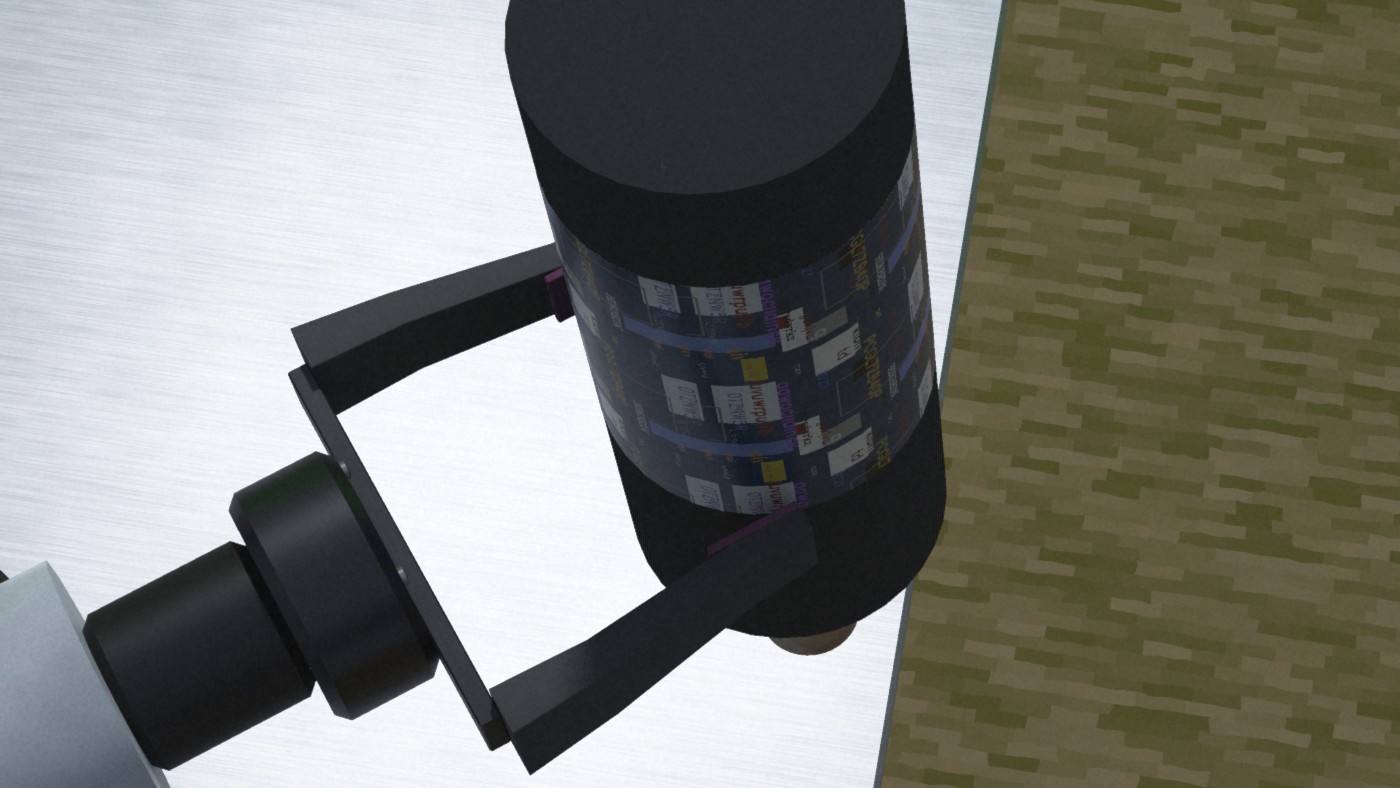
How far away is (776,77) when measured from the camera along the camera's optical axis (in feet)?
2.387

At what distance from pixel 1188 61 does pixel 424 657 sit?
161.2cm

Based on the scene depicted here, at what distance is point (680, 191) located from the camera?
0.717 meters

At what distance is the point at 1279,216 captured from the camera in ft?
7.545

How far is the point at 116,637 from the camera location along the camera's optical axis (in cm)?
83.0

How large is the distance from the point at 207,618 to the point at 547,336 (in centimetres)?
42.4

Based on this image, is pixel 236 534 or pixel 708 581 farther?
pixel 236 534

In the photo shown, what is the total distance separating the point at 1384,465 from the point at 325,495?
57.80 inches

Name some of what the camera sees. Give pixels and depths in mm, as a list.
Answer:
- bottle [748, 278]: 748 mm

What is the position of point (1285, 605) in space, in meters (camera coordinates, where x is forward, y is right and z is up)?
(2.145, 0.372, -0.134)

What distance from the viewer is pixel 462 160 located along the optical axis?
1.283m

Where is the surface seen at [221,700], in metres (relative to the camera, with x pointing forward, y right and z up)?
(0.832, -0.118, -0.075)

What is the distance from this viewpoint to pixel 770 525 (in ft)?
2.751

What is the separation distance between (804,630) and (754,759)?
0.804 feet

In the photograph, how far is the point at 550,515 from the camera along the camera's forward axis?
1.203m

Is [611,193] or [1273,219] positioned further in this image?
[1273,219]

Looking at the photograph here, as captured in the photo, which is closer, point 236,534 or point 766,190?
point 766,190

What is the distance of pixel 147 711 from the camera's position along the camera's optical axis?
2.712 feet
